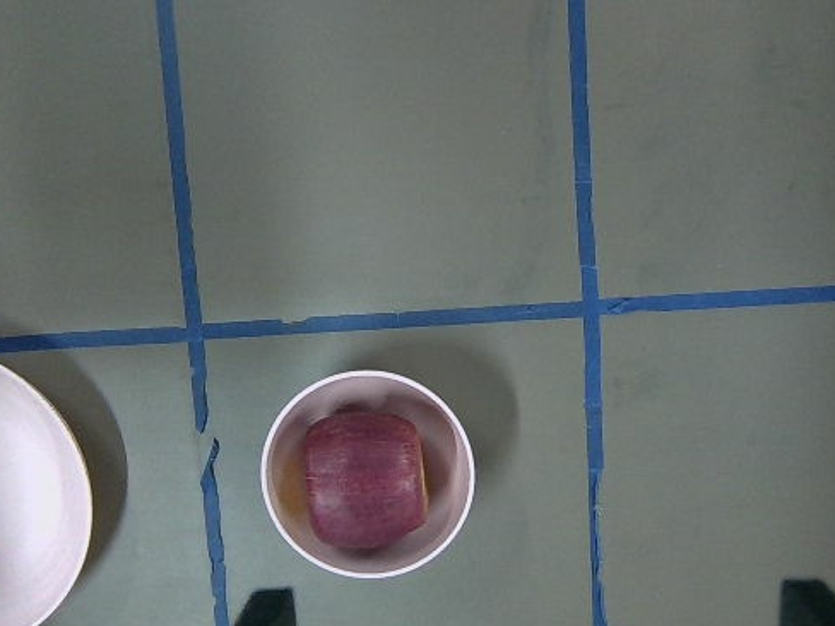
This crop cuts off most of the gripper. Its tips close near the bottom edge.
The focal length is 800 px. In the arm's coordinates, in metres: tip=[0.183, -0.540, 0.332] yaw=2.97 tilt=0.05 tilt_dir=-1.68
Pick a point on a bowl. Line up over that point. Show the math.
Bowl: pixel (365, 390)
Where the gripper would land: (500, 381)
Offset right in the picture: about -0.080 m
Offset up in the picture: about -0.001 m
Picture right, in the arm's axes = (cos(yaw), sin(yaw)) = (cos(2.97), sin(2.97)) = (-0.985, 0.171)
Picture up, in the arm's axes = (-sin(yaw), cos(yaw)) = (-0.171, -0.985)
Move = offset right * picture right + offset up * picture up = -0.080 * (-0.985, 0.171) + (-0.001) * (-0.171, -0.985) = (0.079, -0.013) m
Target = tip + move = (0.183, -0.540) + (0.079, -0.013) = (0.262, -0.553) m
Length of the move = sqrt(0.079^2 + (-0.013)^2) = 0.080 m
Lined up before the move (within 0.02 m)? 0.080 >= 0.02, so no
